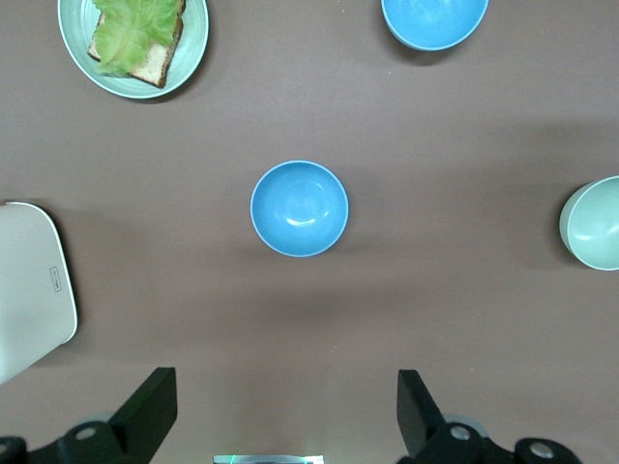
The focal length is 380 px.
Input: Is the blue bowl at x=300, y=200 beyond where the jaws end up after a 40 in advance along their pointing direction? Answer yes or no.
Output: No.
